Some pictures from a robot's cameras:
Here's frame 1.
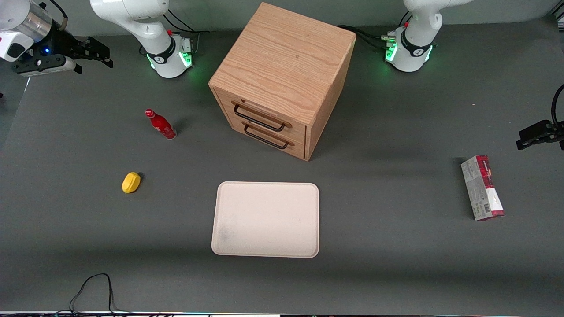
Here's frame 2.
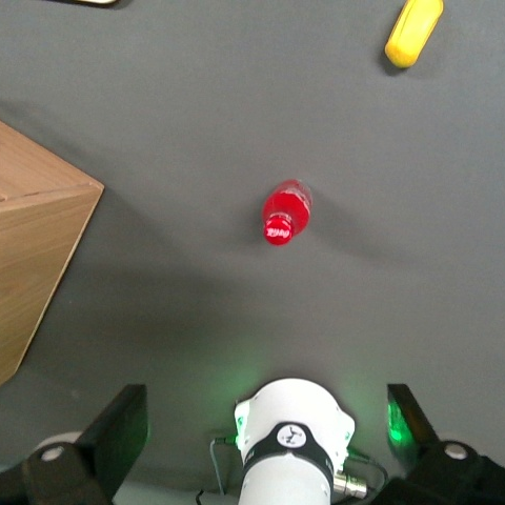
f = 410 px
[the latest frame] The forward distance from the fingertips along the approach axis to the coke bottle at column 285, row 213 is 26 centimetres.
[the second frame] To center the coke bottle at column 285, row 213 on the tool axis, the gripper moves 1 centimetre to the right and 6 centimetres up.
